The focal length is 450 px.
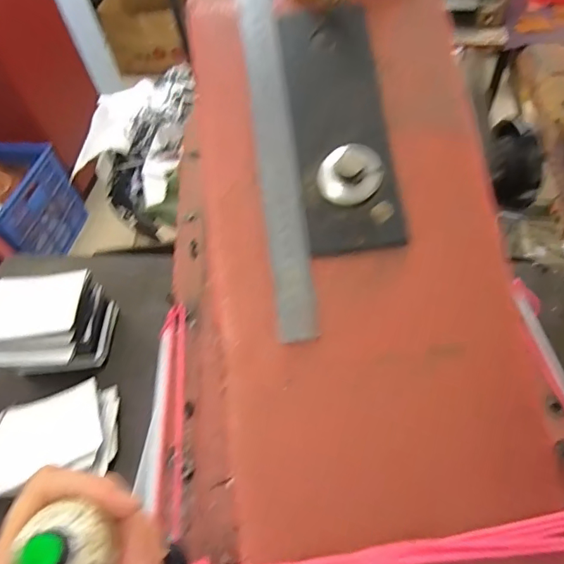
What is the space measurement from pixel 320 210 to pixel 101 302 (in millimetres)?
379

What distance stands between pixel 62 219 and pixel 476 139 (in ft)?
6.760

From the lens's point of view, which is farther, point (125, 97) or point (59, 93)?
point (59, 93)

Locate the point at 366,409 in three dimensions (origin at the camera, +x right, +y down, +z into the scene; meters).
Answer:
(0.057, 0.086, 0.298)

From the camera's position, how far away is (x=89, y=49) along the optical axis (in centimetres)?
207.7

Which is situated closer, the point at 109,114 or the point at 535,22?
the point at 109,114

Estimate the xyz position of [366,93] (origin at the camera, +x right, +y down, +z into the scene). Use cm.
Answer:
(6.5, -14.3, 33.8)

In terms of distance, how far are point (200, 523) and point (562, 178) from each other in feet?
3.723

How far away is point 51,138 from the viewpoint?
2.058 meters

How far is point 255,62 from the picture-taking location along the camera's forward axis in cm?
34.0

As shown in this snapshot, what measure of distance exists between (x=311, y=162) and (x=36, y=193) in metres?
1.900

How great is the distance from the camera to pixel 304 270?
307 millimetres

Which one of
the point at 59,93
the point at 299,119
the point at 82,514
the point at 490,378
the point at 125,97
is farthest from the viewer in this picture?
the point at 59,93

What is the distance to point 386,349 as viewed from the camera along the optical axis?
0.300 metres

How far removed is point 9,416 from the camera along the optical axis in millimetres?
512

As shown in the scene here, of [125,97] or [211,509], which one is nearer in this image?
[211,509]

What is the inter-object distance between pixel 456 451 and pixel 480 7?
1.597 metres

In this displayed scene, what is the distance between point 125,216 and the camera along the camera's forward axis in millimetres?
1342

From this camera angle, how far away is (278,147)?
32.6 cm

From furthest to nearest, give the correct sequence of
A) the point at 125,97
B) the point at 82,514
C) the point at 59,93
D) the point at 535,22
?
1. the point at 59,93
2. the point at 535,22
3. the point at 125,97
4. the point at 82,514

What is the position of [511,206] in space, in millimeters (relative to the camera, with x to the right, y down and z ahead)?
(201, -66, 382)

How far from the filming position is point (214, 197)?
13.56 inches

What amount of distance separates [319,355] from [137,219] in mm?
1157
